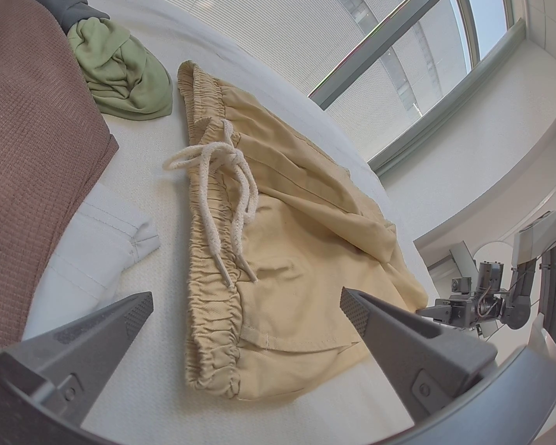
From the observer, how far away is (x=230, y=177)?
0.456ft

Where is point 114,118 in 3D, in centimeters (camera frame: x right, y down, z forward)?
(-12.7, -8.0, 11.2)

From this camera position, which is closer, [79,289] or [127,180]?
[79,289]

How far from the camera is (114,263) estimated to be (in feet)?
0.238

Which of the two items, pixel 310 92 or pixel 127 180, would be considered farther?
pixel 310 92

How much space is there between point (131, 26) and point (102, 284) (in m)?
0.371

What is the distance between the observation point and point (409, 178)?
181.3 cm

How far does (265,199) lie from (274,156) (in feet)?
0.127

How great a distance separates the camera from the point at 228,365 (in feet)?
0.287

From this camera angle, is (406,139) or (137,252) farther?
(406,139)

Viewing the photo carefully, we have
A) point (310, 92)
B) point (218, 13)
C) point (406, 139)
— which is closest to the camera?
point (218, 13)

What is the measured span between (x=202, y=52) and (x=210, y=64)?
0.191ft

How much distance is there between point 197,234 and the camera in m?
0.110

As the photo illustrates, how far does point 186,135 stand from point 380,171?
2124 millimetres

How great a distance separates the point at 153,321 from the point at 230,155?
0.113 m

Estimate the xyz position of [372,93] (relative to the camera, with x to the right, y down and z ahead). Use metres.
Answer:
(0.778, -0.962, 1.322)

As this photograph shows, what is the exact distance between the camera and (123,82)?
10.8cm

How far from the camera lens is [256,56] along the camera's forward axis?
3.140 ft

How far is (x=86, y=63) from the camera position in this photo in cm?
7.8

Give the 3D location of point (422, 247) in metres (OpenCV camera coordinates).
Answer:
(1.716, 0.335, 2.185)

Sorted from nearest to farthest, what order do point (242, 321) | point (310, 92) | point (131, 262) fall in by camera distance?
point (131, 262), point (242, 321), point (310, 92)

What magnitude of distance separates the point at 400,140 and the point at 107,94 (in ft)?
7.130

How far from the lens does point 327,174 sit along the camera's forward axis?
0.660 ft
